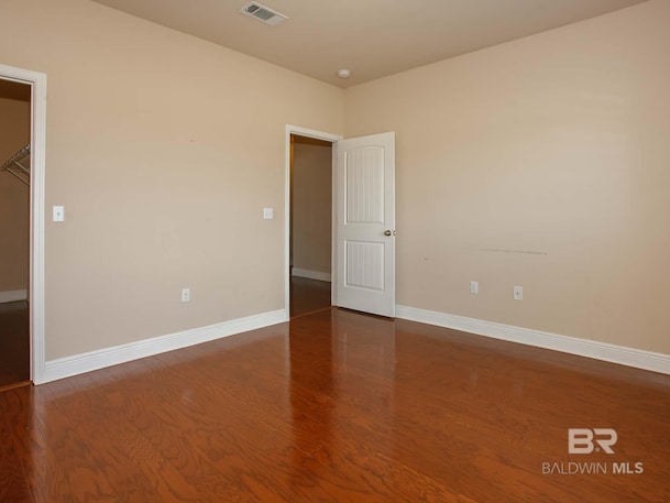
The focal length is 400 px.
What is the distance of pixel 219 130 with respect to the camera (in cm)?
370

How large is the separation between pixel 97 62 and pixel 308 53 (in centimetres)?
184

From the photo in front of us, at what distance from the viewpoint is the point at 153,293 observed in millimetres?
3301

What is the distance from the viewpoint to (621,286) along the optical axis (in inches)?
125

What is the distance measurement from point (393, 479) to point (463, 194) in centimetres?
297

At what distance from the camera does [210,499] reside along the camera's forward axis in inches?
63.3

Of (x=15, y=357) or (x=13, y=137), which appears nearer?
(x=15, y=357)

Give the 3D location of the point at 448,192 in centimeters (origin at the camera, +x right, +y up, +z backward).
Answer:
(118, 62, -415)

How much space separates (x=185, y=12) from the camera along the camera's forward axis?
3041 mm

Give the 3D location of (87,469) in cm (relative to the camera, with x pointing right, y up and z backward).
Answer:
(-113, -99, -179)

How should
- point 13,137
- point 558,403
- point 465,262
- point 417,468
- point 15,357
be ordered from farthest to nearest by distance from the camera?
point 13,137, point 465,262, point 15,357, point 558,403, point 417,468

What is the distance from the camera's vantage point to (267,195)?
4.17 metres

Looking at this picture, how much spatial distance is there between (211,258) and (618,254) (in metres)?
3.44

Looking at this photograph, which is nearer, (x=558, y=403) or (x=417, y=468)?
(x=417, y=468)

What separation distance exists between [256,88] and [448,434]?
3513mm

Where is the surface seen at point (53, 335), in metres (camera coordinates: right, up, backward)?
(-1.98, -0.59, -2.76)

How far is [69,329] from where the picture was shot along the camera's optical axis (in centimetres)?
284

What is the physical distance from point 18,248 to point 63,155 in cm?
341

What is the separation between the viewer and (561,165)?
3.40 m

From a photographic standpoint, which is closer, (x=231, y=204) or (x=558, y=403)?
(x=558, y=403)

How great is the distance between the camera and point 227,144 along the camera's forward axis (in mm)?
3767

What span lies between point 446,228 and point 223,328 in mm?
2473

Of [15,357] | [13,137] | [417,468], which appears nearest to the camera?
[417,468]
